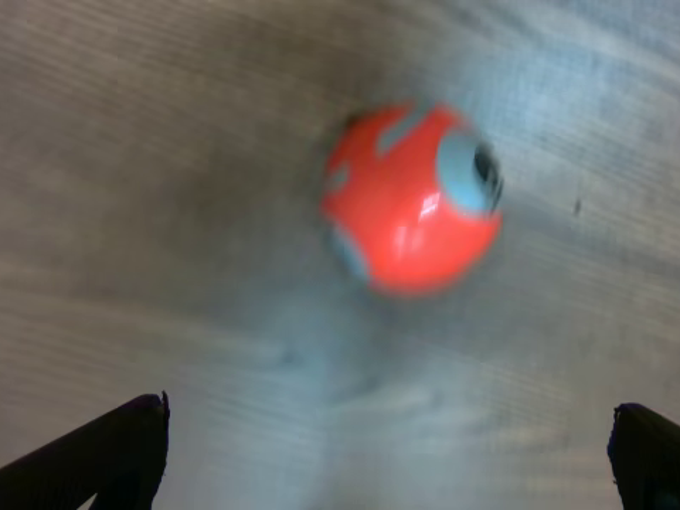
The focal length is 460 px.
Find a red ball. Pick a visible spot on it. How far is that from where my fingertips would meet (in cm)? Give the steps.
Where the fingertips would meet: pixel (388, 418), depth ≈ 9.5 cm
Red ball: pixel (412, 176), depth ≈ 12.3 cm
Ahead = object depth − fingertip depth = 12.3 − 9.5 = 2.8 cm
Right of the fingertips ≈ 0.6 cm
Down from the fingertips ≈ -5.5 cm
Distance = √(ahead² + right² + down²) = √(2.8² + 0.6² + (-5.5)²) = 6.2 cm
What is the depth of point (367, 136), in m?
0.133
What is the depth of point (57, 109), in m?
0.175
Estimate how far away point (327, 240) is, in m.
0.188
